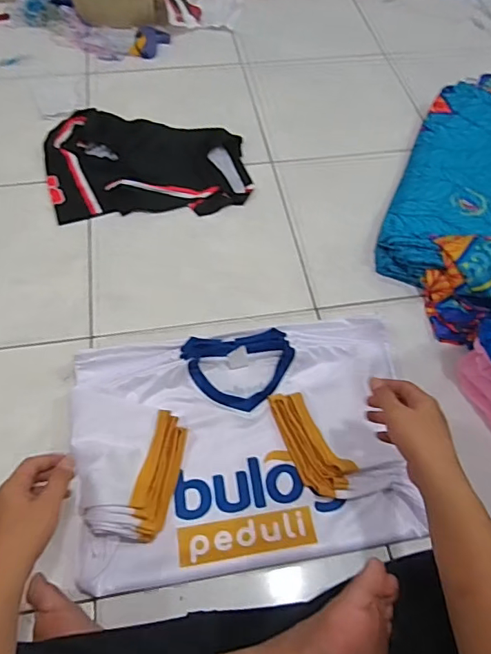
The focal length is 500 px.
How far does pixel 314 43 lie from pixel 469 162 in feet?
2.034

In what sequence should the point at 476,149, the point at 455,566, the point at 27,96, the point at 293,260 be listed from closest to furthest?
1. the point at 455,566
2. the point at 293,260
3. the point at 476,149
4. the point at 27,96

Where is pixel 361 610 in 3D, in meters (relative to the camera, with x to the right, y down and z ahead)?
(0.114, 0.279, 0.487)

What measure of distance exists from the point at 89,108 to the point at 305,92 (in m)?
0.535

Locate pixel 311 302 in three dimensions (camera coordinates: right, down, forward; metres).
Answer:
(0.121, -0.044, 0.908)

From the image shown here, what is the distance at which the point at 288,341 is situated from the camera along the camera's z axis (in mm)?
820

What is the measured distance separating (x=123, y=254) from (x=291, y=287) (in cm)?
32.7

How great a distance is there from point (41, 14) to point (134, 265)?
0.931 m

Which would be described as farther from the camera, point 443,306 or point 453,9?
point 453,9

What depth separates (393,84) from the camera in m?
1.291

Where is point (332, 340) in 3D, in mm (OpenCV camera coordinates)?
(146, 23, 833)

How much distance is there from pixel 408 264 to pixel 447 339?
151 millimetres

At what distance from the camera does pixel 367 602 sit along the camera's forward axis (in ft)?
1.601

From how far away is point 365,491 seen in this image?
2.306 ft

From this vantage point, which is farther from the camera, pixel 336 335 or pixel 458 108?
pixel 458 108

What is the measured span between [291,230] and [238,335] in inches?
11.54

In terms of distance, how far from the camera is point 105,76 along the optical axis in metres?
1.281

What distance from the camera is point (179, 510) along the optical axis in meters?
0.690

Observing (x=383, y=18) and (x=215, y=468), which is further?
(x=383, y=18)

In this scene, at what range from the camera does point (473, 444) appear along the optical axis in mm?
811

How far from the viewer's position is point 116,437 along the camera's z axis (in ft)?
2.381

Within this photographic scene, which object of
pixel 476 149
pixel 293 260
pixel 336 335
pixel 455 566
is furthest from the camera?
pixel 476 149

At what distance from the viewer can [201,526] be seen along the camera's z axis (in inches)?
26.86
